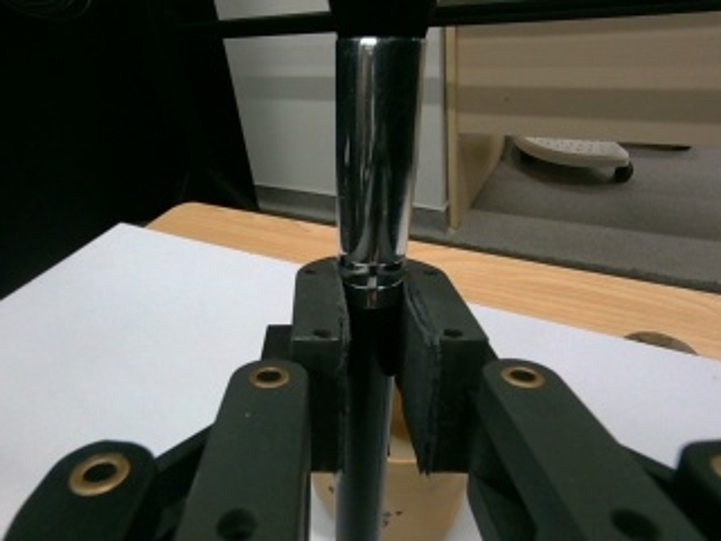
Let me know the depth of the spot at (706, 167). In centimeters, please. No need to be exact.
It's 177 cm away.
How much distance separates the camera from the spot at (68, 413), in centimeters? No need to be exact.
33 cm from the camera.
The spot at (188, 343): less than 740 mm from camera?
Yes.
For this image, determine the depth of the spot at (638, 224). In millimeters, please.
It's 1537 mm away.
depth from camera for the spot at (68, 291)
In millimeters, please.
Close to 461 mm.
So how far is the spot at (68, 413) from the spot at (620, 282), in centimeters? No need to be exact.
Best guess: 44 cm.
